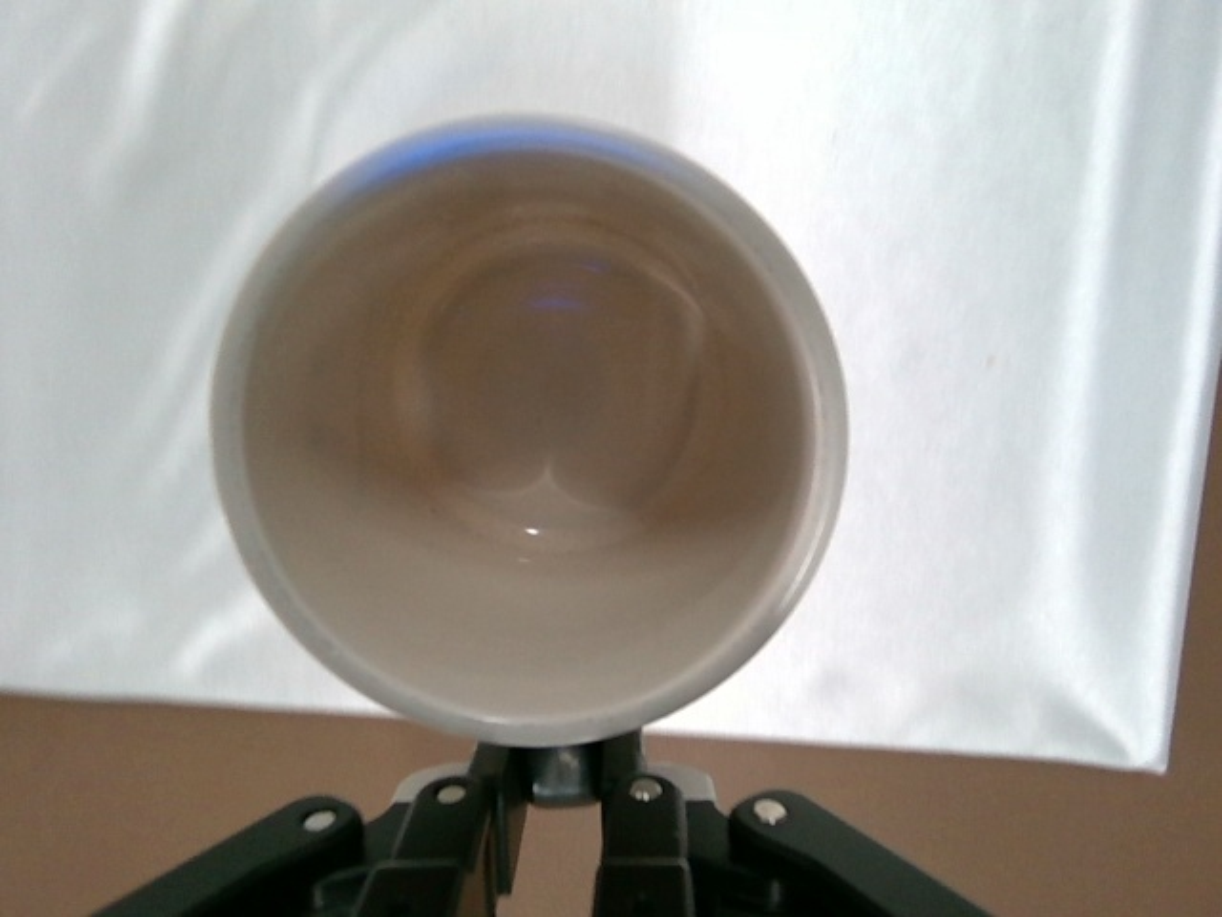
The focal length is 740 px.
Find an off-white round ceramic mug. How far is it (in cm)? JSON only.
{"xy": [531, 428], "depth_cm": 18.6}
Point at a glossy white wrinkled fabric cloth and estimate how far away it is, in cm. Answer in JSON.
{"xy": [986, 180], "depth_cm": 26.9}
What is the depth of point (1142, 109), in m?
0.266
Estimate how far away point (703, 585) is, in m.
0.144
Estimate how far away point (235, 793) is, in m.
0.288
